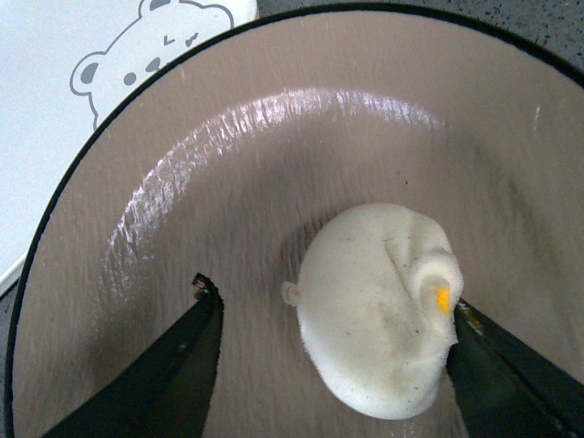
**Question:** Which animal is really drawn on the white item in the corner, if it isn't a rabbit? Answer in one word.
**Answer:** Bear

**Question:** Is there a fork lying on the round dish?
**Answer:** No, there is no fork on the dish.

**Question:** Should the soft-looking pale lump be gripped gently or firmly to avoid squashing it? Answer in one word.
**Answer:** Gently

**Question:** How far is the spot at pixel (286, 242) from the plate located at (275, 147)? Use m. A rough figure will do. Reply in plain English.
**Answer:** Around 0.04 m, point to point.

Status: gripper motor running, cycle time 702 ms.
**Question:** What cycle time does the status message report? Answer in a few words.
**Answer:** 702 ms

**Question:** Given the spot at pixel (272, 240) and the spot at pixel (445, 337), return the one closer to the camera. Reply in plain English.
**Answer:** The spot at pixel (445, 337).

